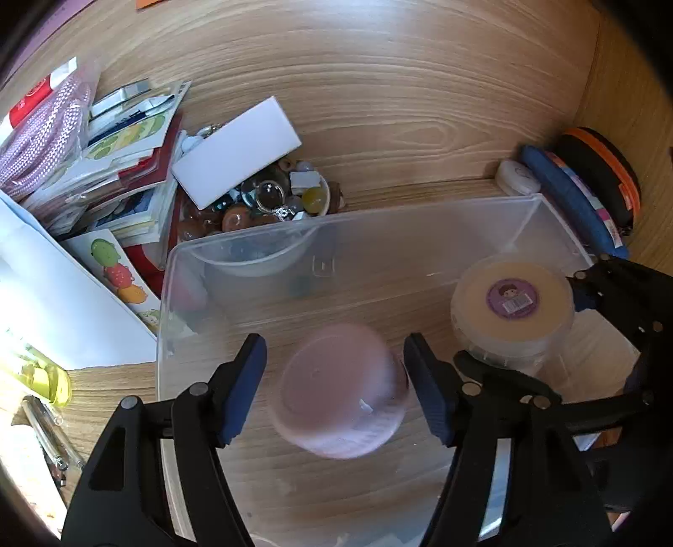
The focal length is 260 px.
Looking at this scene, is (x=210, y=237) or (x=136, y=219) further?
(x=210, y=237)

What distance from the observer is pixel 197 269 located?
0.422 feet

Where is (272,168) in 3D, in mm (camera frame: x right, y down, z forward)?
(-42, -70, 156)

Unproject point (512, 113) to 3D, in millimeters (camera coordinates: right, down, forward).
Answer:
(216, -200, 219)

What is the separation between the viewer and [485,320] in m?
0.108

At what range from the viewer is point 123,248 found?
9.5 centimetres

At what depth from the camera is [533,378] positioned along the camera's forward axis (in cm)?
8.3

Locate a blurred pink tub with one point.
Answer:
[341,391]

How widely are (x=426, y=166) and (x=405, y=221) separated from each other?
0.522 feet

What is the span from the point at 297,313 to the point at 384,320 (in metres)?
0.060

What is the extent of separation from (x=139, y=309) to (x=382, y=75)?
23.9 centimetres

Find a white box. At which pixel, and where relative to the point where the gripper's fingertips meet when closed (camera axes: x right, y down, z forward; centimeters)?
(240, 152), offset (-5.1, -10.0, -1.1)

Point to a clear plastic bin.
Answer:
(421, 223)

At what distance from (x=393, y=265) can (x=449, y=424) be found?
0.126 m

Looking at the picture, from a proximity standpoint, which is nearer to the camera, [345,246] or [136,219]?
[136,219]

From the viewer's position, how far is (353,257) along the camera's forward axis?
0.538 ft

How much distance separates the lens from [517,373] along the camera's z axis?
9.1cm

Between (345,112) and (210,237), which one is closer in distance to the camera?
(210,237)

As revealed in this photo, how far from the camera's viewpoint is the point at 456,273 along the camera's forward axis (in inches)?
7.73

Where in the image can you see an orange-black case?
(606,173)

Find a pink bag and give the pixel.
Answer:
(46, 126)

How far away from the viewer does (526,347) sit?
0.092 meters
